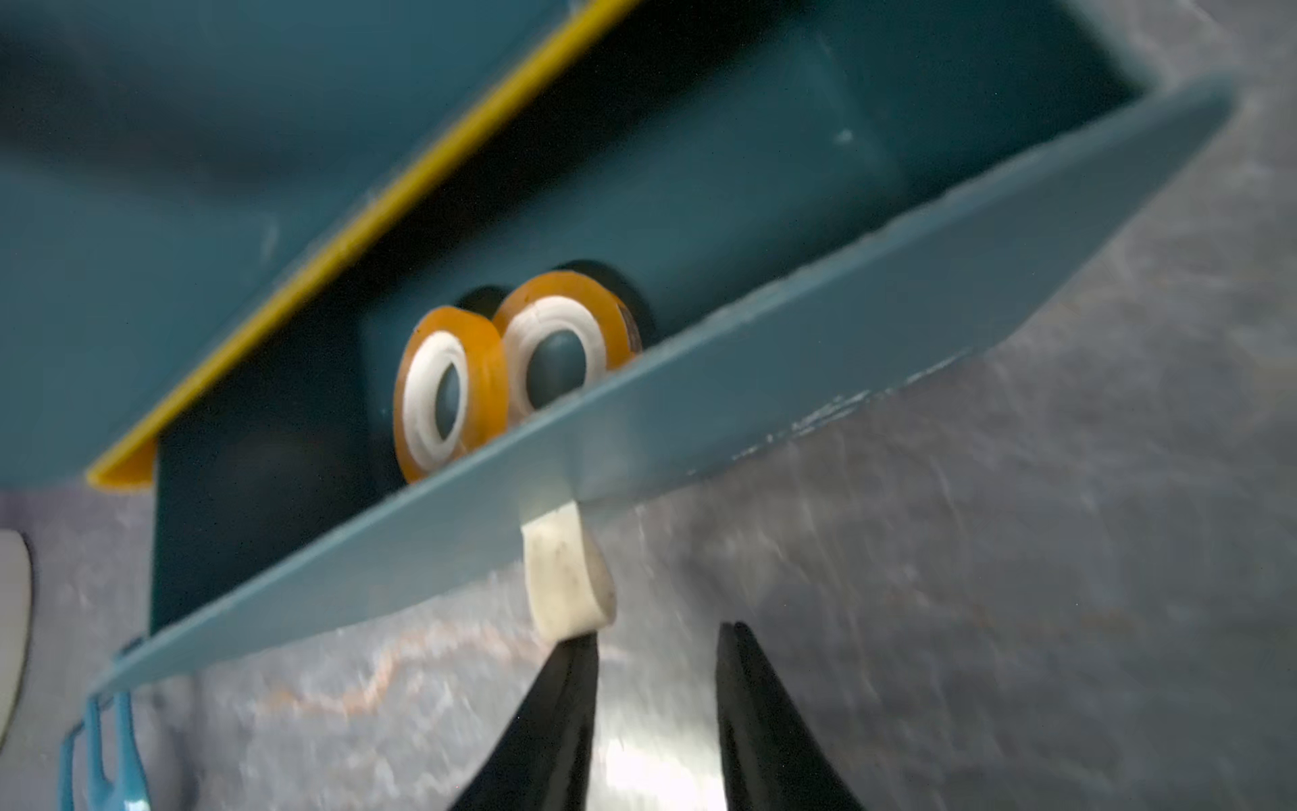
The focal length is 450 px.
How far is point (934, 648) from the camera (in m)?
0.09
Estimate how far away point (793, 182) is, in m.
0.11
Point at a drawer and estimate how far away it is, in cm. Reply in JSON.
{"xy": [835, 181], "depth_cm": 10.4}
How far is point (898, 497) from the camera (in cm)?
9.7
